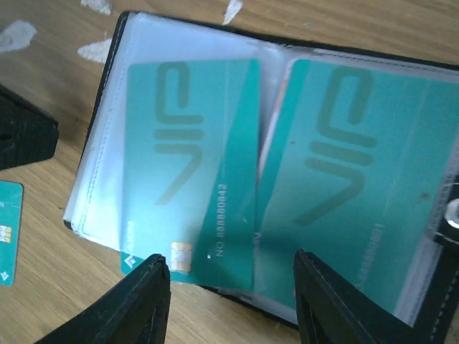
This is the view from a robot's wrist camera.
Euclidean distance to the teal credit card located at <11, 191> from fingertips (metres):
0.128
